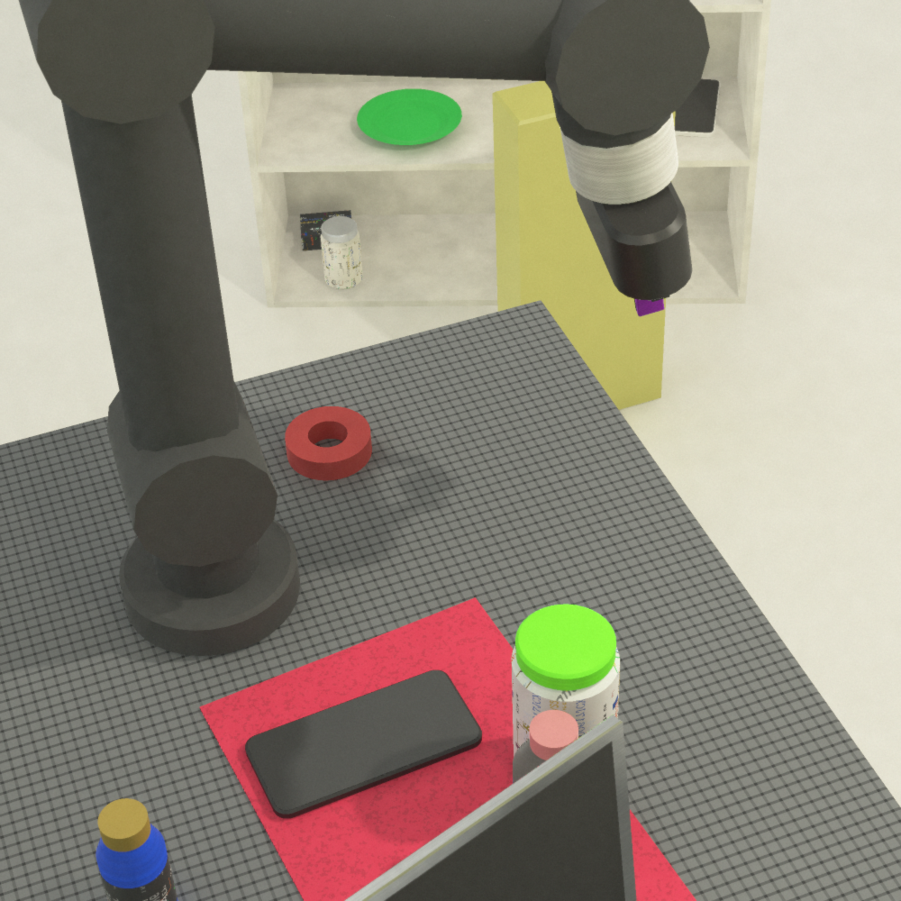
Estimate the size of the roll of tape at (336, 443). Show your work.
Actual span ≈ 6.9 cm
Opposite edges: (286, 443), (371, 443)
Span in the image = 371 - 286 = 85 px
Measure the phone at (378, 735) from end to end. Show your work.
Actual span ≈ 15.2 cm
Opposite edges: (259, 781), (465, 703)
Span in the image = √((465 - 259)² + (781 - 703)²) = 220 px
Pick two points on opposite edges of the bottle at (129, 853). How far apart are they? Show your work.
Actual span ≈ 4.1 cm
Opposite edges: (98, 861), (165, 846)
Span in the image = √((165 - 98)² + (861 - 846)²) = 69 px
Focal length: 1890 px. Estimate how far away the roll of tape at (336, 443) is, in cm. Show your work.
Distance = focal length × actual span / span in the image = 1890 × 6.9 / 85 = 153.4 cm
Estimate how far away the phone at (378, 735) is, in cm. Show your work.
Distance = focal length × actual span / span in the image = 1890 × 15.2 / 220 = 130.6 cm
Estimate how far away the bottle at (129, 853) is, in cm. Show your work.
Distance = focal length × actual span / span in the image = 1890 × 4.1 / 69 = 112.3 cm
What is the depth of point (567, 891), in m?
1.052
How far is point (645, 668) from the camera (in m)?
1.347
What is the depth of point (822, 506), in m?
2.686
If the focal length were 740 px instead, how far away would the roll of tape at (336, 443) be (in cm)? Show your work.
Distance = focal length × actual span / span in the image = 740 × 6.9 / 85 = 60.1 cm
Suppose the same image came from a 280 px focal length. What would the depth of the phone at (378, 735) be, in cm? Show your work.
Distance = focal length × actual span / span in the image = 280 × 15.2 / 220 = 19.3 cm
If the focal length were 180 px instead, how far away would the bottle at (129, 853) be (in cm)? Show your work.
Distance = focal length × actual span / span in the image = 180 × 4.1 / 69 = 10.7 cm
